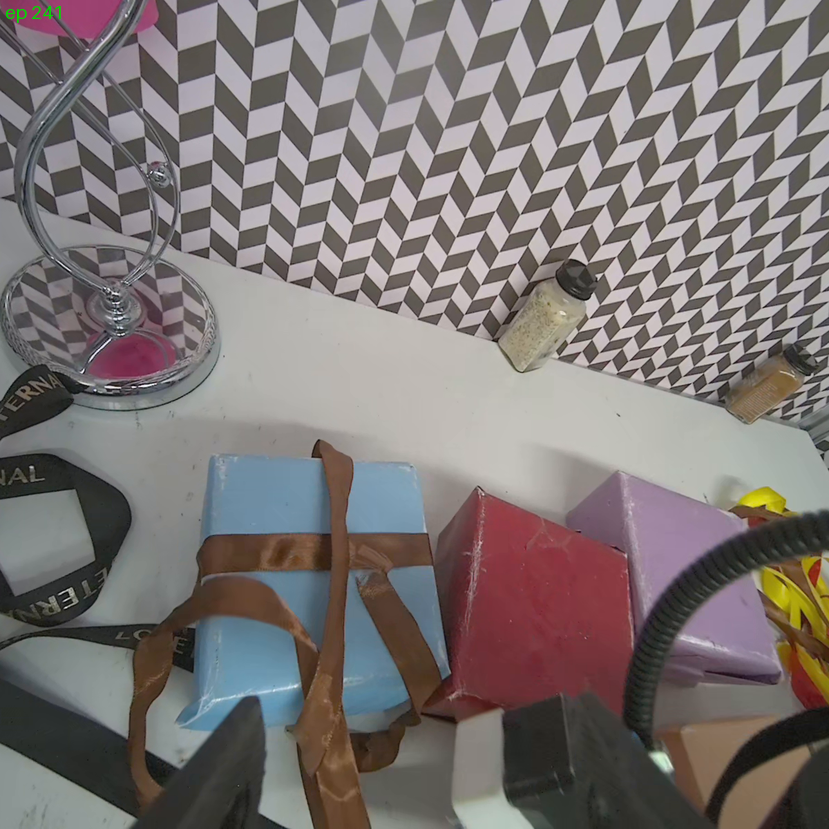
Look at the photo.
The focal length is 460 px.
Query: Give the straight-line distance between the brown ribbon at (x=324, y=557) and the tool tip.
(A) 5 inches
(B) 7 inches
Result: B
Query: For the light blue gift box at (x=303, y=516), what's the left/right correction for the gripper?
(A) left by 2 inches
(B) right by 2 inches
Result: A
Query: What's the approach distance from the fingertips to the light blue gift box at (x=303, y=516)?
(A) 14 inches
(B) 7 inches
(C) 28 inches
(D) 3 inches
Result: B
